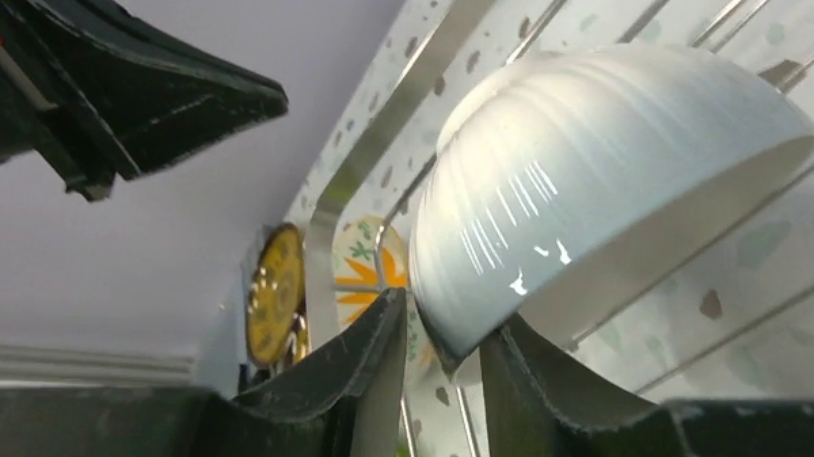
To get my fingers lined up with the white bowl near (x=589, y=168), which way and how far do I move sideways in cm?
right by 2.9 centimeters
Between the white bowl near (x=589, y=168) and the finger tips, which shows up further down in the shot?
the finger tips
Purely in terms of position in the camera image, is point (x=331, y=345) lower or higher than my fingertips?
lower
